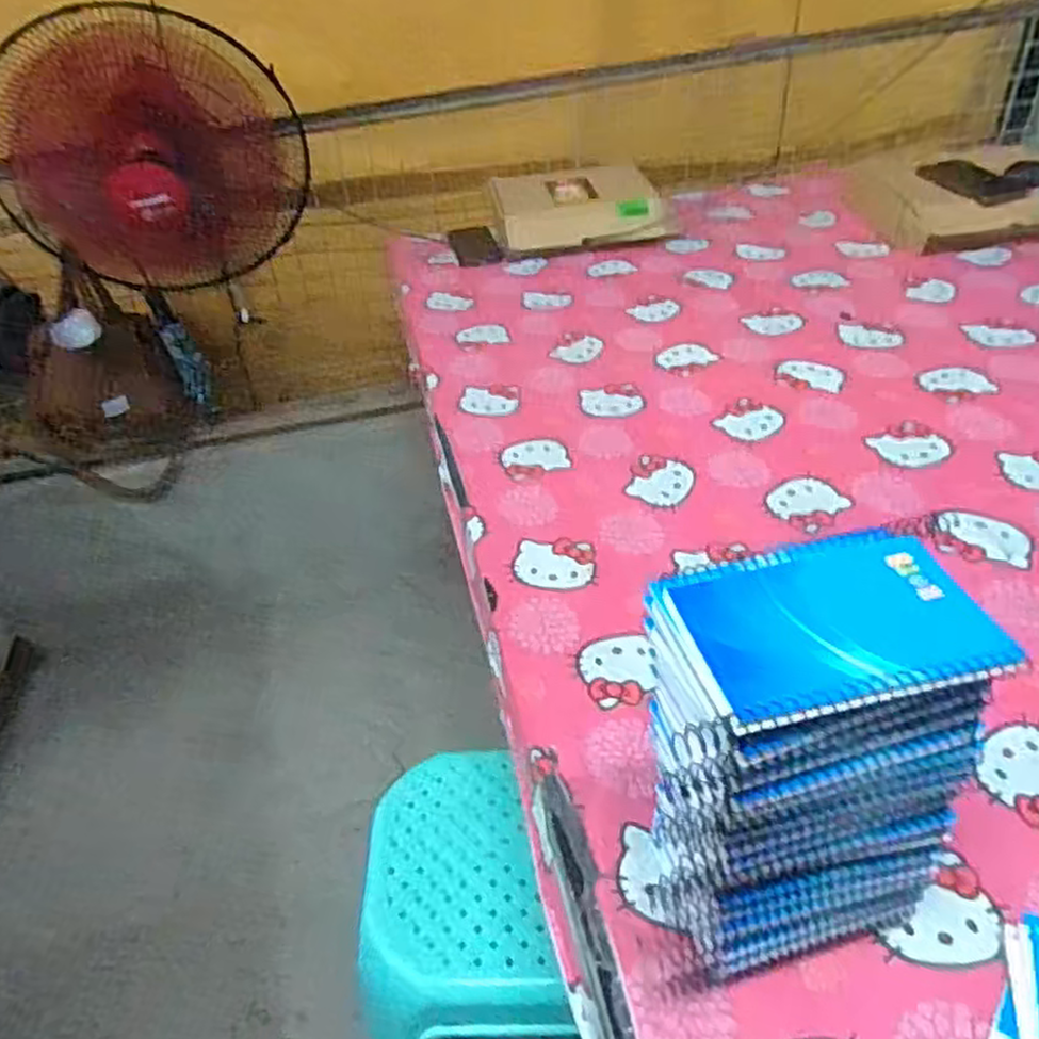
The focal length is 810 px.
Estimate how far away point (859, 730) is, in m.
0.408
